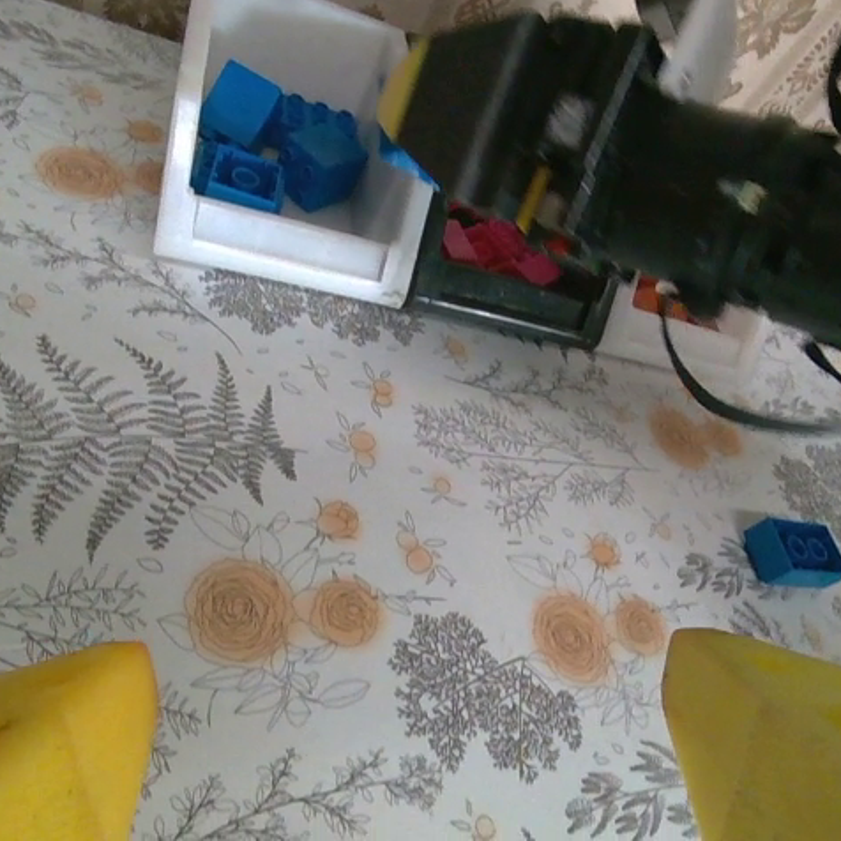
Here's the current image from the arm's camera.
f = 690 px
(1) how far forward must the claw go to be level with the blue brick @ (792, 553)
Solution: About 23.0 cm
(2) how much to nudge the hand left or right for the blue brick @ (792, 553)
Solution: Right: 21.0 cm
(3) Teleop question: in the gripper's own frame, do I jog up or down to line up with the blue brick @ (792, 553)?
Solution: Down
